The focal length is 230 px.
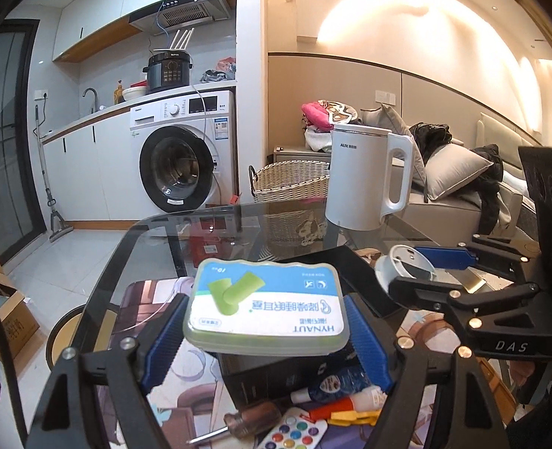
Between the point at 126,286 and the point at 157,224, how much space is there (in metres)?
0.242

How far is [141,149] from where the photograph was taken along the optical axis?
104.4 cm

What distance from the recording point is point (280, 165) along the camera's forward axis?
1215 millimetres

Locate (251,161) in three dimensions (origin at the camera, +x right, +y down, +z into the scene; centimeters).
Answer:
(-12.7, -33.1, 116.8)

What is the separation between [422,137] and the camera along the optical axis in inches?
43.84

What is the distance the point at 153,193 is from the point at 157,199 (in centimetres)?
4.3

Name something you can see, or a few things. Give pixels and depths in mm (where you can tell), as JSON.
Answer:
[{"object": "open black box", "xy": [358, 281], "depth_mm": 260}, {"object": "screwdriver", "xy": [247, 420], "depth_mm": 127}, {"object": "colourful remote", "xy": [287, 442]}, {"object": "flat green earplug box", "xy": [267, 307], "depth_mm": 104}, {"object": "white kettle", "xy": [369, 177], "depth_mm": 438}, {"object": "glue tube", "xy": [343, 404], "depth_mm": 142}]

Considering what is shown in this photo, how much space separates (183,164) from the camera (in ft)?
4.230

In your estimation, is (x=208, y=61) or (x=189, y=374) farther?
(x=208, y=61)

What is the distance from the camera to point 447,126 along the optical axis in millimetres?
1058

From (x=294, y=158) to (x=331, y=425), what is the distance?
4.281 ft

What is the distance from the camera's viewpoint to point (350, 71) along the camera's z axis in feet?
4.470

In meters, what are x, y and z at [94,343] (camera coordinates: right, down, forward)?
(-0.234, 0.151, 0.194)

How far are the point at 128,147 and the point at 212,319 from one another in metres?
1.472

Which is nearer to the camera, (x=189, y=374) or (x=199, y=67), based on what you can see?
(x=189, y=374)

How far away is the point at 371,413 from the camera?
0.421ft

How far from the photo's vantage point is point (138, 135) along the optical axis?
104.0 centimetres

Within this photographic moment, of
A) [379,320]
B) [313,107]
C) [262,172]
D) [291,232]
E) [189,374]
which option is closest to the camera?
[379,320]
